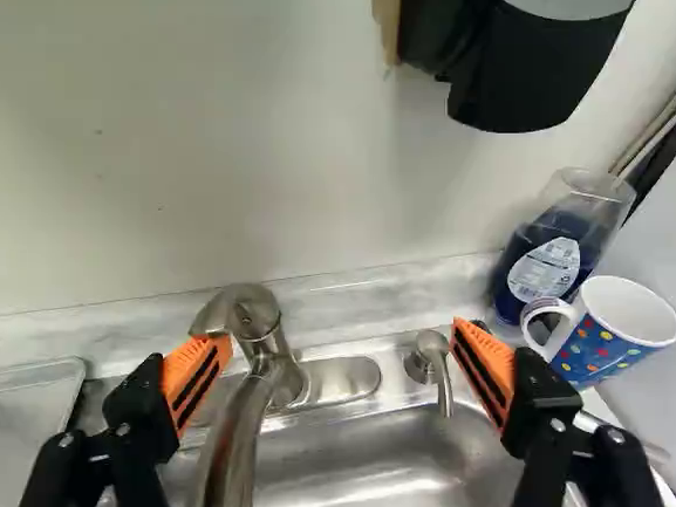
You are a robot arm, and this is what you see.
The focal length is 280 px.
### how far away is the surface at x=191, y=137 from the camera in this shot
0.241 m

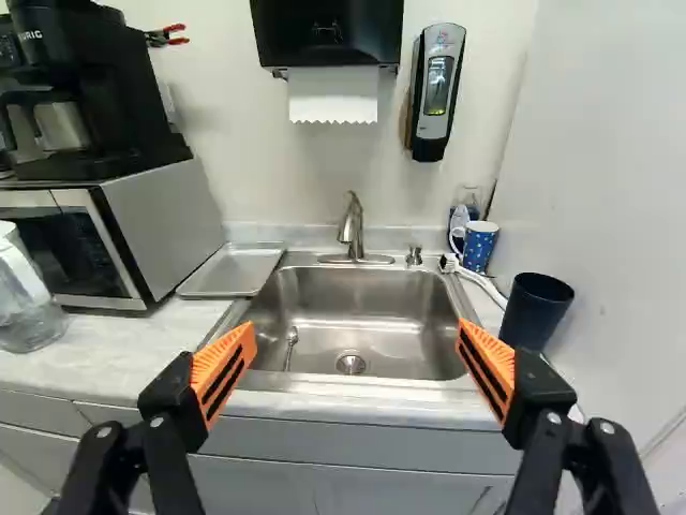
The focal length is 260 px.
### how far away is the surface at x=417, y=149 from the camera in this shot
0.699 m

